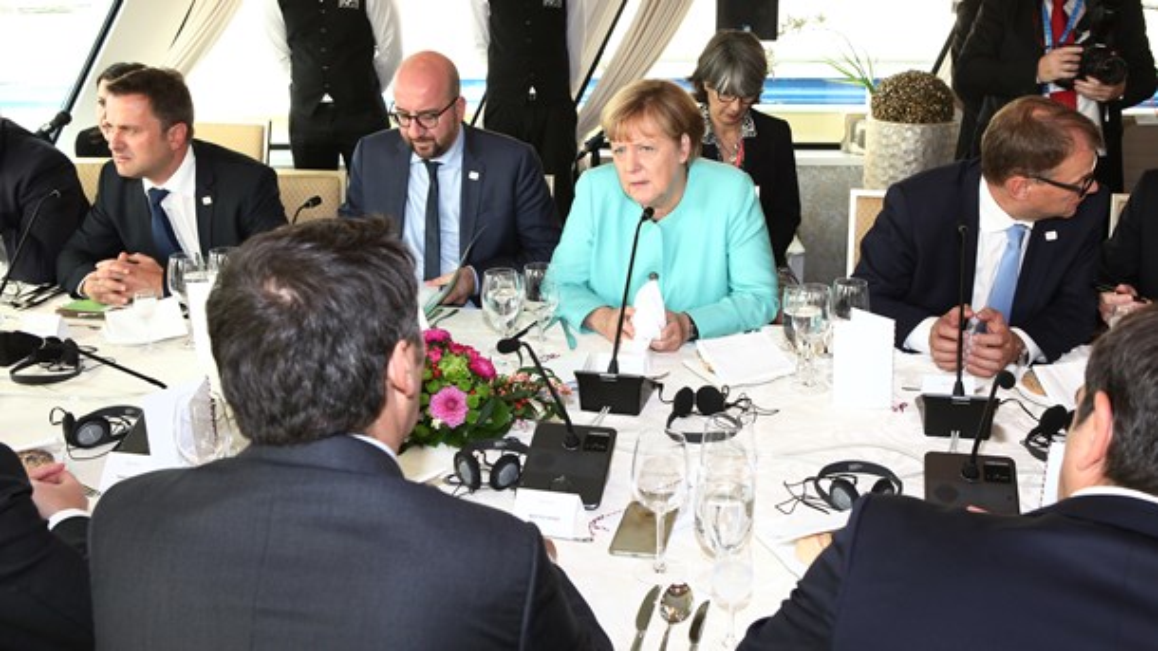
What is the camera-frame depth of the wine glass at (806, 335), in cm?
274.4
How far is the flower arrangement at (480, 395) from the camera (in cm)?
238.1
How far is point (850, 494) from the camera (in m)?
2.223
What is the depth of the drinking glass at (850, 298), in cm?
273.0
